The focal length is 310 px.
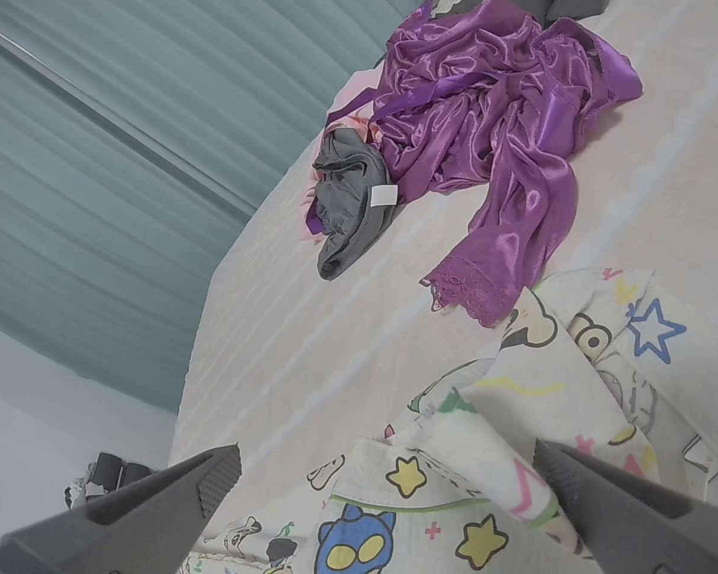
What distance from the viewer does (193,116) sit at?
48.30 inches

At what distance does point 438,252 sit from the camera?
0.788 ft

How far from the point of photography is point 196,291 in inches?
66.25

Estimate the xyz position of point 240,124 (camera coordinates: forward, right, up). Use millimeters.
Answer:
(1308, -560, 757)

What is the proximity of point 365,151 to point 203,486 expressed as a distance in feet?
1.061

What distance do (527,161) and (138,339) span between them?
7.095 feet

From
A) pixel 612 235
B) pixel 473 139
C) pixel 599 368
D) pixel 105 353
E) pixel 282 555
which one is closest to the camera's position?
pixel 599 368

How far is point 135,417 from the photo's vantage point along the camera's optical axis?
1.750 m

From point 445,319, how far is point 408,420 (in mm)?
69

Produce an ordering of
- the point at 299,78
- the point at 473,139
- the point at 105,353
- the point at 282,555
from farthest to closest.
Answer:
the point at 105,353
the point at 299,78
the point at 473,139
the point at 282,555

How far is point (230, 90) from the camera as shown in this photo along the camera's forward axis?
1223mm

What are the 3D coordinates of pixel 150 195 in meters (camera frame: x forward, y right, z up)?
(1.355, -1.046, 0.459)

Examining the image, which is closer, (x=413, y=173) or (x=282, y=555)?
(x=282, y=555)

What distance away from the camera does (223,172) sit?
1.384m

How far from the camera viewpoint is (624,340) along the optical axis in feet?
0.349

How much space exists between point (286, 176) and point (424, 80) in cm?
93.0

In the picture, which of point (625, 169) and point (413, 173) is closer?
point (625, 169)

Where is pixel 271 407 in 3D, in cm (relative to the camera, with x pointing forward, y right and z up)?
(31.3, -9.5, -12.9)

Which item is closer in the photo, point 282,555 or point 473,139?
point 282,555

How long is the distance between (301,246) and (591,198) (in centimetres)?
42.9

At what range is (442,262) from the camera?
17.9 centimetres

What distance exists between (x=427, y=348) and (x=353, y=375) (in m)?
0.072

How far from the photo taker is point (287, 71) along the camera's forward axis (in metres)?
1.249
